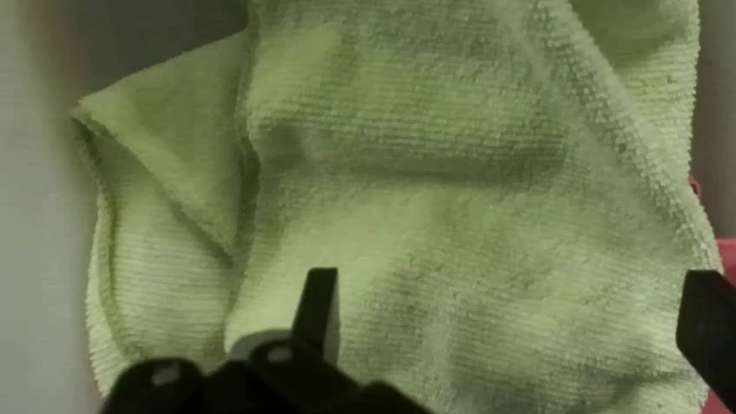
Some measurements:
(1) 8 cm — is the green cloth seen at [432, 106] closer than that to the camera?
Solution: No.
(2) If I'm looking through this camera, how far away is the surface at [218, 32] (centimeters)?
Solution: Estimated at 21.6 cm.
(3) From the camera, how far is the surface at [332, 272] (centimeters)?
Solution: The depth is 15.1 cm.
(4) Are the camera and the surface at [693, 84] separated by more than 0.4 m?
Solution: No.
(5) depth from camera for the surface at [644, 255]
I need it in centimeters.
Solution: Around 18.3 cm.
